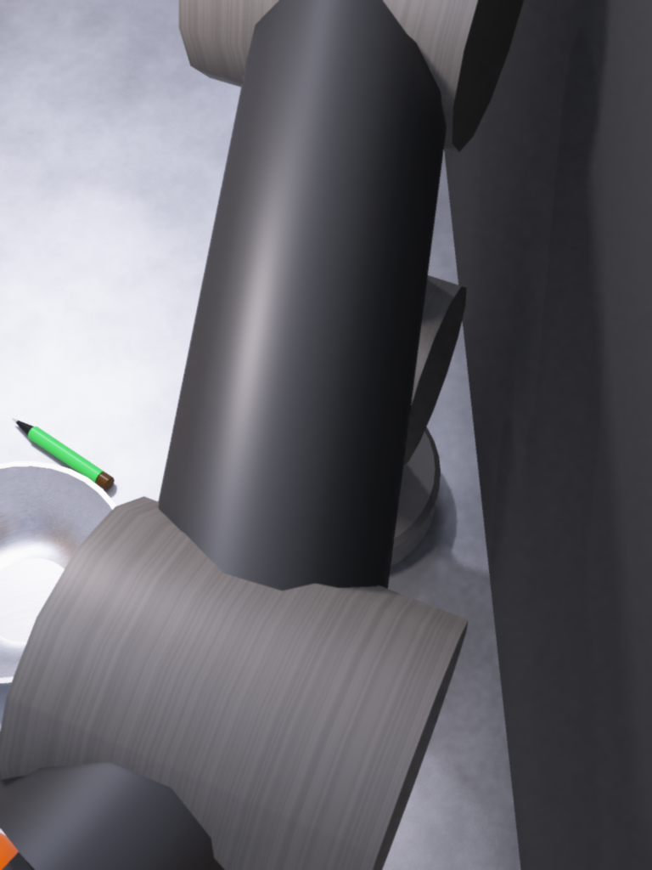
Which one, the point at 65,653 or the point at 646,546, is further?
the point at 646,546

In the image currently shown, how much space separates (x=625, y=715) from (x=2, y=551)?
1.494 ft

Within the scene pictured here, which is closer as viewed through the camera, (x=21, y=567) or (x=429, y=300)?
(x=429, y=300)

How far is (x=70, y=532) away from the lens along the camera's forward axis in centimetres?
74.9

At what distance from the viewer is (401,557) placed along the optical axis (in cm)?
74.5

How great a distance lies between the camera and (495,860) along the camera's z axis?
659mm

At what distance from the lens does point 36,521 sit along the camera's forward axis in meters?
0.75

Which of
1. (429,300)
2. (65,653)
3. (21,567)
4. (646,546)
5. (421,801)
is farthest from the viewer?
(21,567)

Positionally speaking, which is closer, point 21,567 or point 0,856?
point 0,856

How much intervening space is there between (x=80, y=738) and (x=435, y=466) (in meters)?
0.46

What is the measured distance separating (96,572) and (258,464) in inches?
2.24

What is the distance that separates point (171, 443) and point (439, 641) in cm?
10.8

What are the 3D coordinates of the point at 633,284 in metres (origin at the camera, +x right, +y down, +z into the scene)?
(0.106, -0.052, 0.401)

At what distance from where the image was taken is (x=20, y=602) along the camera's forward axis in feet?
2.41

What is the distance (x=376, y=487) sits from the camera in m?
0.36

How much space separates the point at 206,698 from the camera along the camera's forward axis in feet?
1.03

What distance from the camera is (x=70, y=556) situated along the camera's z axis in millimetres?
749

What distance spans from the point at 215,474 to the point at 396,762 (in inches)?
4.01

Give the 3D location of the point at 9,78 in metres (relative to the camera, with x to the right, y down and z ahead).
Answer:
(-0.266, -0.299, 0.980)

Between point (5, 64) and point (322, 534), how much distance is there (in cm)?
77.6

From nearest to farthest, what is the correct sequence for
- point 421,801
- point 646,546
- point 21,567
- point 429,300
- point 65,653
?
point 65,653 → point 646,546 → point 429,300 → point 421,801 → point 21,567

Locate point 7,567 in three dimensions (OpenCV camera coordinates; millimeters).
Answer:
(-204, 85, 747)

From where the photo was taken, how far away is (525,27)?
1.912 feet
